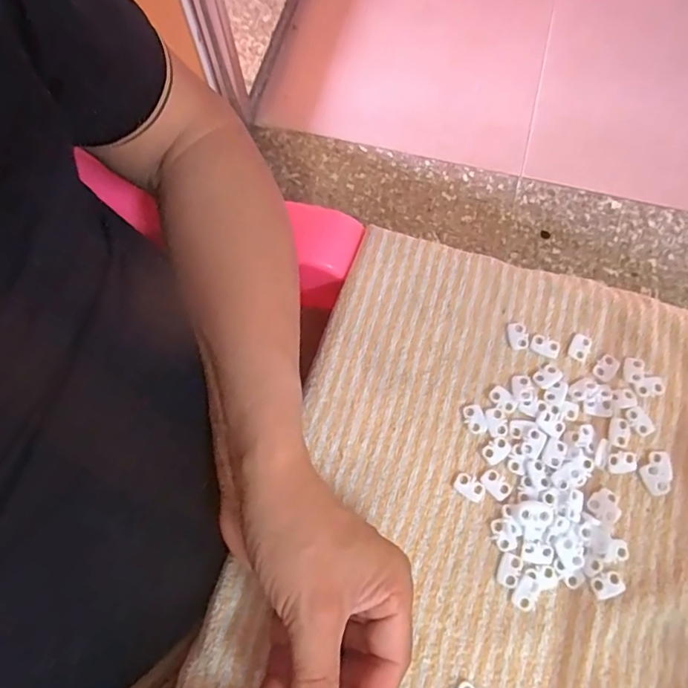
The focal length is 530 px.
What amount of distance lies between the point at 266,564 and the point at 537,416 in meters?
0.191

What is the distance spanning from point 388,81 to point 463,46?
256 millimetres

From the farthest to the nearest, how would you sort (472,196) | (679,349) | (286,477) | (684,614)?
(472,196) → (679,349) → (684,614) → (286,477)

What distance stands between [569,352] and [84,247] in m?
0.303

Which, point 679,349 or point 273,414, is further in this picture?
point 679,349

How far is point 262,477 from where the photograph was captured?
0.256 metres

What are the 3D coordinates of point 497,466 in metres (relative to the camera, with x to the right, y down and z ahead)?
(0.095, 0.076, 0.329)

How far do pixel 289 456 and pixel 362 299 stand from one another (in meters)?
0.139

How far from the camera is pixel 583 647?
30.0 cm

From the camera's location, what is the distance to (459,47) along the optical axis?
3.641 feet

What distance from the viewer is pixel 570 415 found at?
0.338 metres

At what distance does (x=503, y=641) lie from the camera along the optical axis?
301 mm

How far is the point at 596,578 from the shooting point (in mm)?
309

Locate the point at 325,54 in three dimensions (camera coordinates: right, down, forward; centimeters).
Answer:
(-4.7, -75.3, 138.6)

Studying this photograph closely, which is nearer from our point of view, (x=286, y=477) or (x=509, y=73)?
(x=286, y=477)

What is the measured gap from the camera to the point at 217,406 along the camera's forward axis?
11.62 inches

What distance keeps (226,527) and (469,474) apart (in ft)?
0.486

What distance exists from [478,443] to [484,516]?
0.043 meters

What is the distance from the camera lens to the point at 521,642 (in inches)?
11.83

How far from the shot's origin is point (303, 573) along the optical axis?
0.785ft

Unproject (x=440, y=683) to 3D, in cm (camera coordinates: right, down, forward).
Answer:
(5.4, 18.8, 29.5)

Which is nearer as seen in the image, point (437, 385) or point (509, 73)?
point (437, 385)

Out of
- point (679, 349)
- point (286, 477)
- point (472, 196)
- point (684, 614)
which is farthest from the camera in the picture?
point (472, 196)
